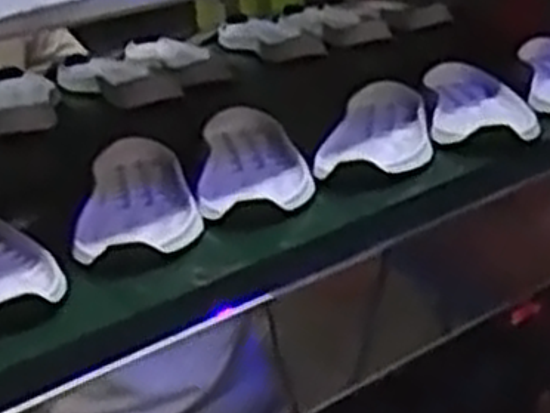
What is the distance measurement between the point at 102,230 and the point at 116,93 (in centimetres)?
38.5

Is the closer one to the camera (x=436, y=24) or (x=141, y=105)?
(x=141, y=105)

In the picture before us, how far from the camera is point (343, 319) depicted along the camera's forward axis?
115.2 centimetres

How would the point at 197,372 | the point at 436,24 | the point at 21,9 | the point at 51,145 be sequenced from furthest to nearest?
the point at 436,24 > the point at 197,372 > the point at 51,145 > the point at 21,9

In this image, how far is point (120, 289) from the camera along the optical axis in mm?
699

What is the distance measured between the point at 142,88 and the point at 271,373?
30.8 centimetres

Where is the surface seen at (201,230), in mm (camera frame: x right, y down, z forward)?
(-49, 16, 767)

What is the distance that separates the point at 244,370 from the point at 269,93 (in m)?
0.331

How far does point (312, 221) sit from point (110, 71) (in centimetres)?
49.6

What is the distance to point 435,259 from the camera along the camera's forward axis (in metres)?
1.264

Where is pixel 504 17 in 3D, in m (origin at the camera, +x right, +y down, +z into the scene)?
(0.270, -0.222, 1.337)

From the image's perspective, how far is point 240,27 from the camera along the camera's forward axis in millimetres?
1380

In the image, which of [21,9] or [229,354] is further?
[229,354]

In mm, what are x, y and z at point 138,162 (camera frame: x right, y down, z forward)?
(-106, -35, 890)

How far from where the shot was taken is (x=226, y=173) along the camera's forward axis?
84.9 cm

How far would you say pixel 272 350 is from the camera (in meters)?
1.126

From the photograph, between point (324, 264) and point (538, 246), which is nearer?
point (324, 264)

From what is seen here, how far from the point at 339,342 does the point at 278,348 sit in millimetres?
69

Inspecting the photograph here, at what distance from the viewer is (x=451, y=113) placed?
37.35 inches

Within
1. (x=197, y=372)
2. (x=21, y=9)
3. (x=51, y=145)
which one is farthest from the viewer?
(x=197, y=372)

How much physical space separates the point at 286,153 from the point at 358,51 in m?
0.417

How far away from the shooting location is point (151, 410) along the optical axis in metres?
1.130

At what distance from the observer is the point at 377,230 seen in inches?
27.99
